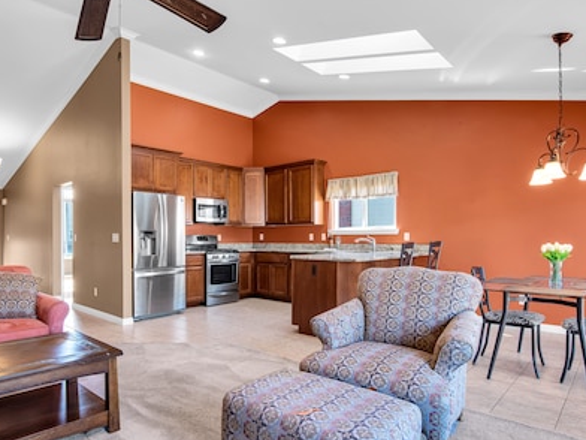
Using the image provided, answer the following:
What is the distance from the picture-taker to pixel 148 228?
540cm

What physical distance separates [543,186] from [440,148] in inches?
50.2

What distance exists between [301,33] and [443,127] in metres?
2.62

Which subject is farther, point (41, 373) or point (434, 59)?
point (434, 59)

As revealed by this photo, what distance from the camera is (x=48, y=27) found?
4.91m

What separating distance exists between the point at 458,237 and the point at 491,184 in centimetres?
76

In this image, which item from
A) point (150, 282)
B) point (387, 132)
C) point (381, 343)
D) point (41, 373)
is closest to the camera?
point (41, 373)

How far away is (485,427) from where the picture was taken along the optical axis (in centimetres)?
269

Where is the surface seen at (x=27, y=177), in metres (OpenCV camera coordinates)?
(-5.29, -0.85, 7.63)

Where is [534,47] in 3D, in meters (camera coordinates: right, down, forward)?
(2.01, -1.47, 3.99)

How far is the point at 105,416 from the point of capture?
89.2 inches

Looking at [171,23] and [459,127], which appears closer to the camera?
[171,23]

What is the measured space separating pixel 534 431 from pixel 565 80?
363cm

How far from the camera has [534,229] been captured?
5396mm

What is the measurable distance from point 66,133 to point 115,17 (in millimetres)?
2546

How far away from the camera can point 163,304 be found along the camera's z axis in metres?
5.54

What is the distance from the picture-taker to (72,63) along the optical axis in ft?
18.5

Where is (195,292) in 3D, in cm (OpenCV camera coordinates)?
(-158, 115, 641)

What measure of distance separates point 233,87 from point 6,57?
334 cm

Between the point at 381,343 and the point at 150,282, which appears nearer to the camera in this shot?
the point at 381,343

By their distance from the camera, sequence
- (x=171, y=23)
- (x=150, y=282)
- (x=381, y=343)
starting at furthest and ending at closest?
1. (x=150, y=282)
2. (x=171, y=23)
3. (x=381, y=343)

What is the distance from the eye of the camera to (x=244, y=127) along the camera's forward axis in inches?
310

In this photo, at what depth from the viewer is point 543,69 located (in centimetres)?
453
